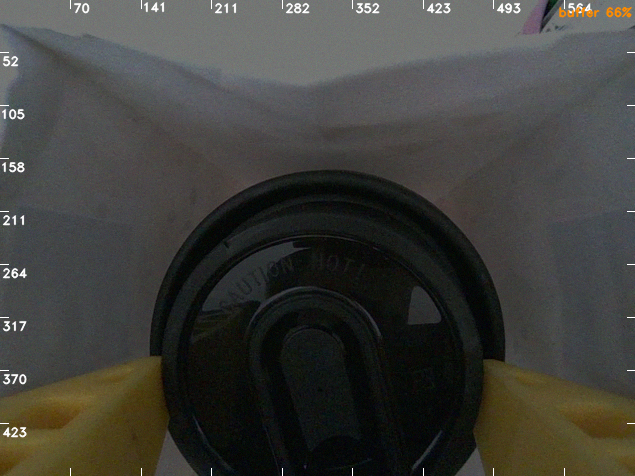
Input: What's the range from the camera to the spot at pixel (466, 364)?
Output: 3.2 in.
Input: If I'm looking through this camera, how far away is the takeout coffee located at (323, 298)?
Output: 3.2 in.
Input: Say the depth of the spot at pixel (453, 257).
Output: 3.6 in.
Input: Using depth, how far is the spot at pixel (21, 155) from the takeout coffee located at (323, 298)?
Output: 2.8 in.
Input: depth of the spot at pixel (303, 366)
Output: 3.2 in.
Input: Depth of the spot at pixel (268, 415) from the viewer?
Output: 3.2 in.
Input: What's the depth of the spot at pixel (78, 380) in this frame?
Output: 3.1 in.
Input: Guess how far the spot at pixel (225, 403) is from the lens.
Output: 3.3 in.
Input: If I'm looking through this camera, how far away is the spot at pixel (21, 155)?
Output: 3.2 in.
